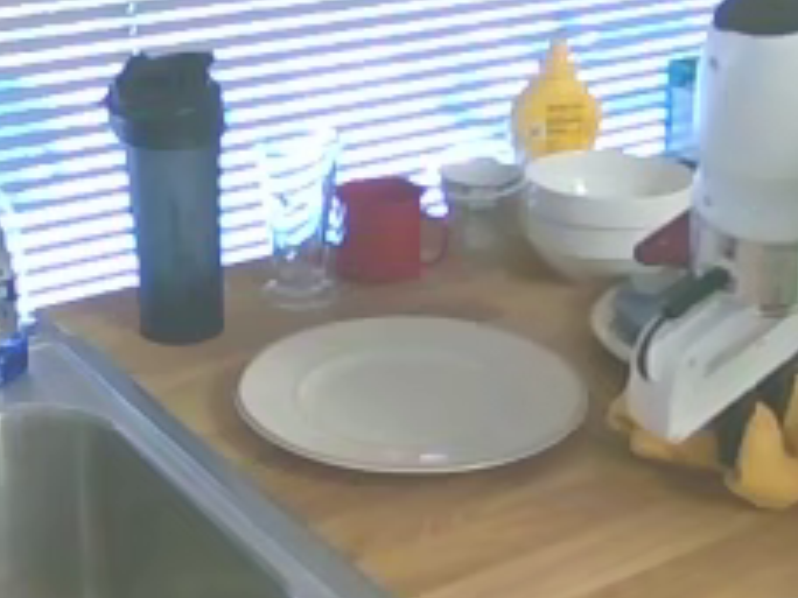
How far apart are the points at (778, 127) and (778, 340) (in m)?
0.175
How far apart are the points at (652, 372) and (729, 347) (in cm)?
5.2
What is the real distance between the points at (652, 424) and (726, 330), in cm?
7.0
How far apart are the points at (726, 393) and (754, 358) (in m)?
0.026
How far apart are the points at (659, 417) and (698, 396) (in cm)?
2.7
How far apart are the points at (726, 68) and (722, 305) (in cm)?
15.0
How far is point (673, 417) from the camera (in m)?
0.804
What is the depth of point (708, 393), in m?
0.814
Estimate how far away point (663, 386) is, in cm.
79.1
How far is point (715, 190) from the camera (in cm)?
75.5
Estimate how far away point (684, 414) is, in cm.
80.9
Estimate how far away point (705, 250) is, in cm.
78.4
